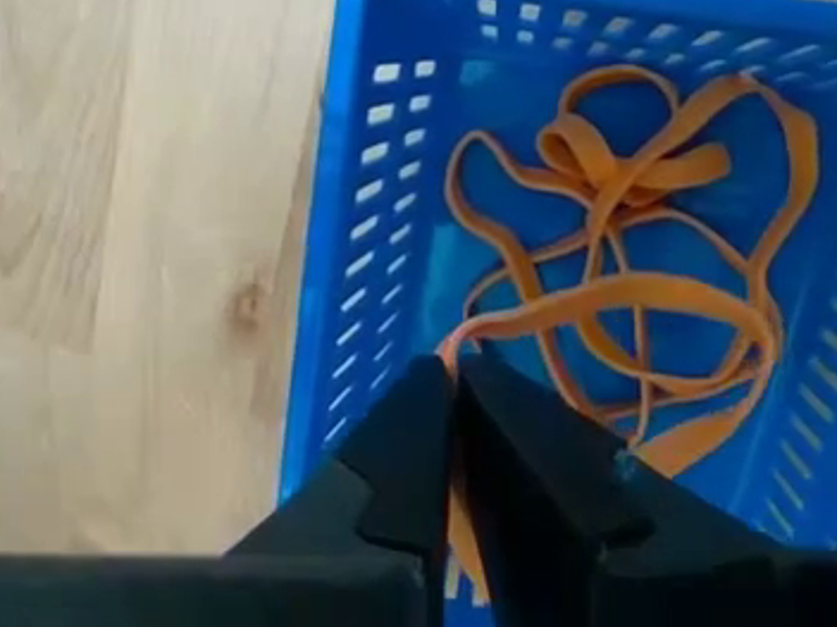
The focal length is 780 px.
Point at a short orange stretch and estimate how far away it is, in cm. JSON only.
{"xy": [618, 184], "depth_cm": 15.8}
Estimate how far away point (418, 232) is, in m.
0.17
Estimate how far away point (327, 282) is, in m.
0.13
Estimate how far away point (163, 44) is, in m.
0.18
